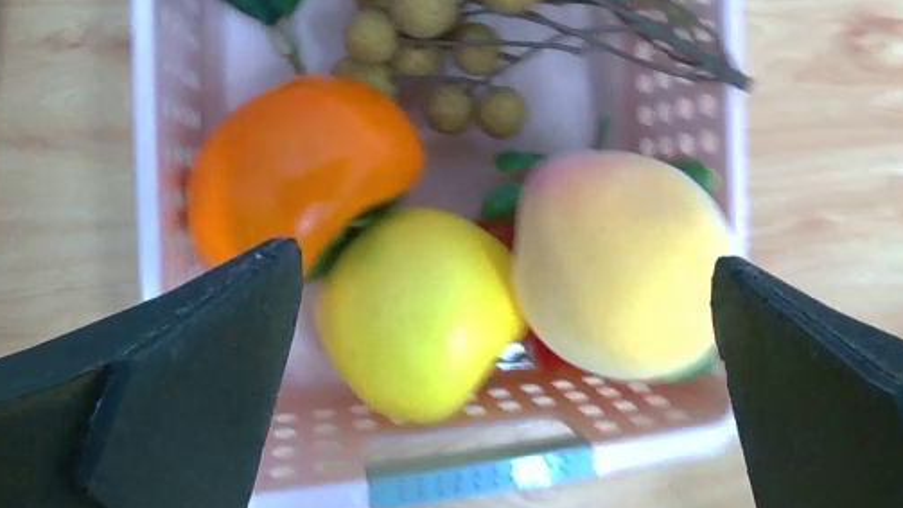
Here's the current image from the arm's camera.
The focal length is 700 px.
### What is the depth gap between the gripper fingertips and the pink basket seen at (720,97), along the approach direction only in cm? Digits only.
11.9

### Relative to where the hand is now, is the pink basket seen at (720,97) left or right?
right

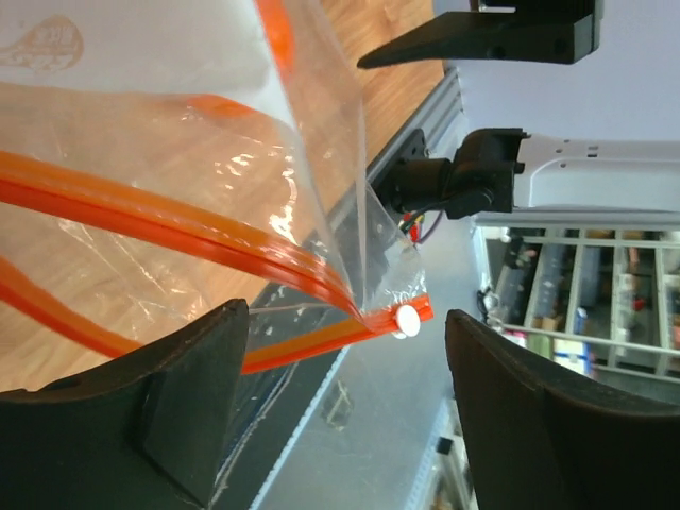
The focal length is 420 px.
### Relative to where the hand is now, is the orange-red zip strip left or right?
left

